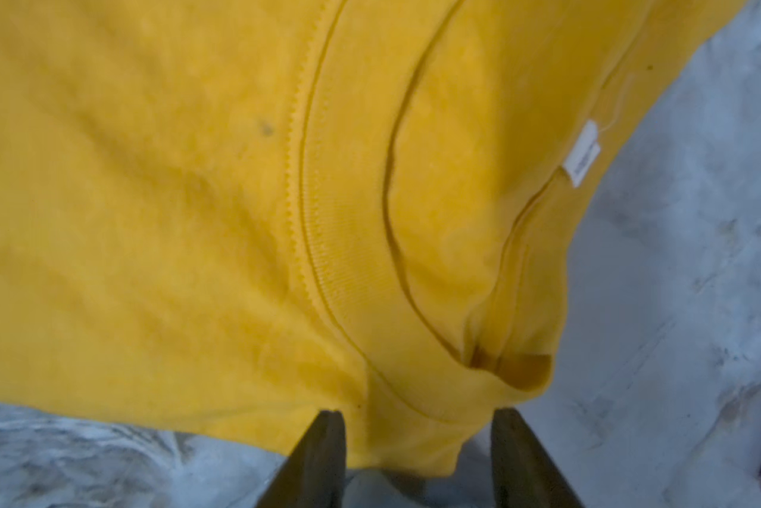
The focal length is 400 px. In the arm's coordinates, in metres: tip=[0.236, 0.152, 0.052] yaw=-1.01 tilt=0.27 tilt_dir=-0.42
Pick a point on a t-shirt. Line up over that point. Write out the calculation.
T-shirt: pixel (256, 95)
Spot straight below the gripper: (408, 372)
Error right in the image ~ -0.032 m
Error up in the image ~ 0.071 m
Image right, in the arm's axes = (cos(yaw), sin(yaw)) = (cos(-1.01), sin(-1.01)) = (0.532, -0.847)
Image up, in the arm's axes = (-sin(yaw), cos(yaw)) = (0.847, 0.532)
Move = error right * image right + error up * image up = -0.032 * (0.532, -0.847) + 0.071 * (0.847, 0.532) = (0.043, 0.065) m
New position = tip + move = (0.236, 0.152) + (0.043, 0.065) = (0.279, 0.217) m
Length of the move = sqrt(0.043**2 + 0.065**2) = 0.078 m
Lined up before the move (within 0.02 m)? 0.078 >= 0.02, so no
